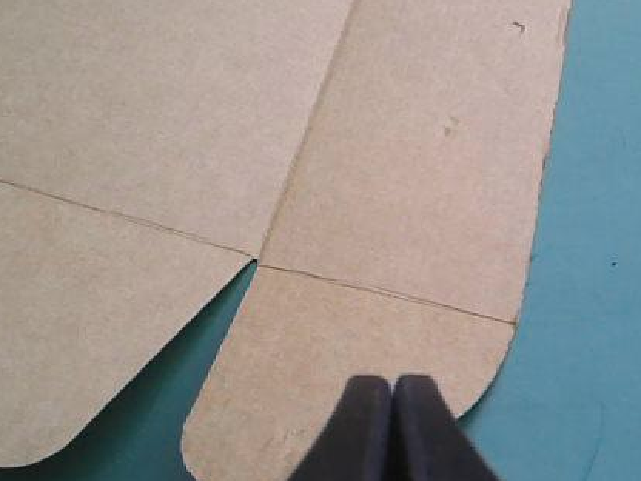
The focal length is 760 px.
Please tell me the depth of pixel (634, 10) as seen from the camera. No need to be exact. Tell me briefly. -> Close to 32 cm.
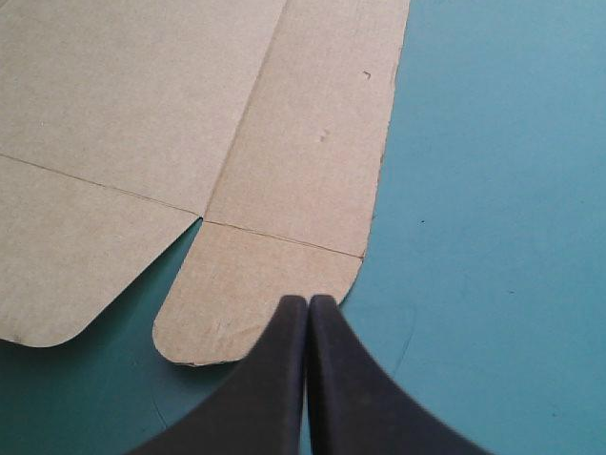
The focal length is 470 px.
Please tell me the depth of pixel (147, 163) as seen from the camera. No need to be exact. Tell me briefly. -> Close to 28 cm.
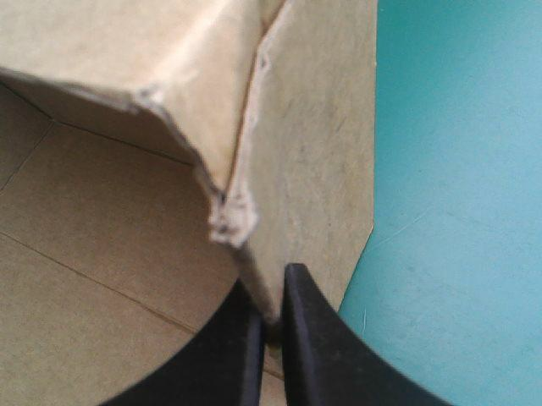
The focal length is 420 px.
Please tell me the depth of pixel (417, 63) as seen from the camera. No need to be exact. Tell me briefly. -> Close to 29 cm.
